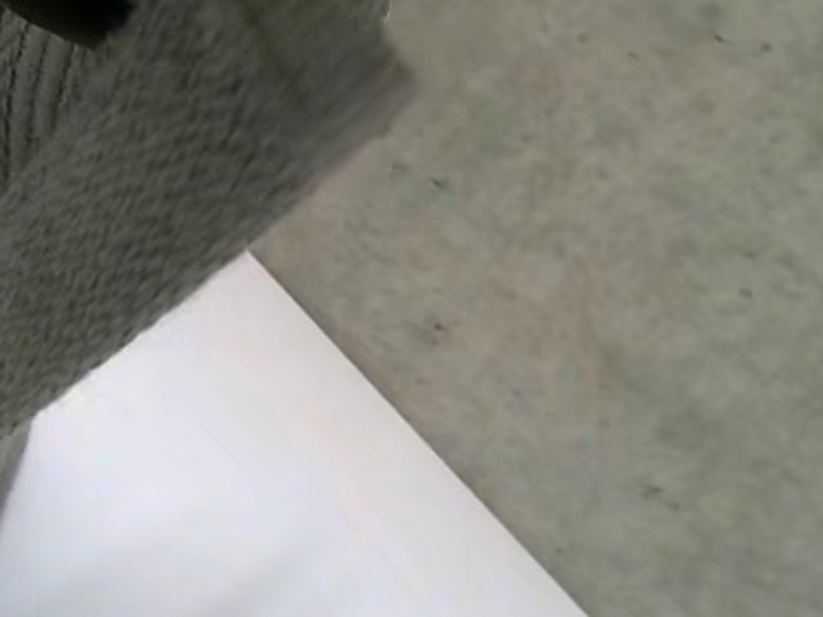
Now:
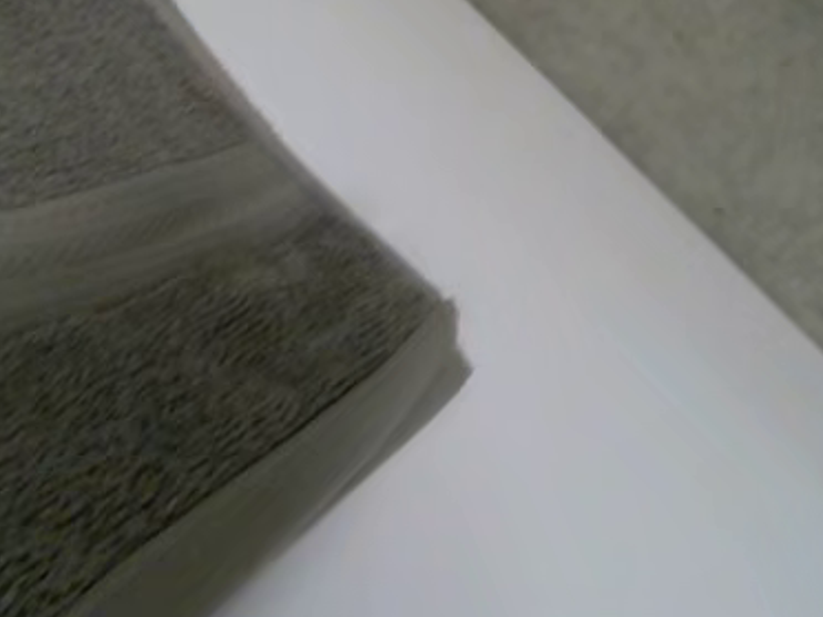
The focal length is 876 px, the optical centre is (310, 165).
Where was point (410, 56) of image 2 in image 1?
[281, 425]
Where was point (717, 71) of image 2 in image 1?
[549, 427]
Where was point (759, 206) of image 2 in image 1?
[593, 549]
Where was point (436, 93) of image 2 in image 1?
[303, 462]
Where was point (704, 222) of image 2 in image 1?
[548, 561]
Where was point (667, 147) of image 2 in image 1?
[512, 490]
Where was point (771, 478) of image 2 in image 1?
out of view
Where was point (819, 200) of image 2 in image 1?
[641, 546]
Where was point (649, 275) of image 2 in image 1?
out of view
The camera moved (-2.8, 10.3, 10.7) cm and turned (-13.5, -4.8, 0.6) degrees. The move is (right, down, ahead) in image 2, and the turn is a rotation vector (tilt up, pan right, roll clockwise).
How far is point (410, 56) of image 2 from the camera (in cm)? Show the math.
In image 1: (281, 425)
Lens distortion: small
Corrected for the turn = (281, 425) rotated by (13.5, 4.8, -0.6) degrees = (356, 211)
Shift in y = 211 - 56 = 155 px
Pixels from centre = 211 - 165 = 46 px
Depth = (focal length · move down - pixels from centre · move ahead) / shift = (876 · 10.3 - 46 · 10.7) / 155 = (9022.8 - 492.2) / 155 = 8530.6 / 155 = 55.0 cm
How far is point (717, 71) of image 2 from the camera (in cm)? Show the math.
In image 1: (549, 427)
Lens distortion: small
Corrected for the turn = (549, 427) rotated by (13.5, 4.8, -0.6) degrees = (620, 214)
Shift in y = 214 - 71 = 143 px
Pixels from centre = 214 - 165 = 49 px
Depth = (focal length · move down - pixels from centre · move ahead) / shift = (876 · 10.3 - 49 · 10.7) / 143 = (9022.8 - 524.3) / 143 = 8498.5 / 143 = 59.4 cm
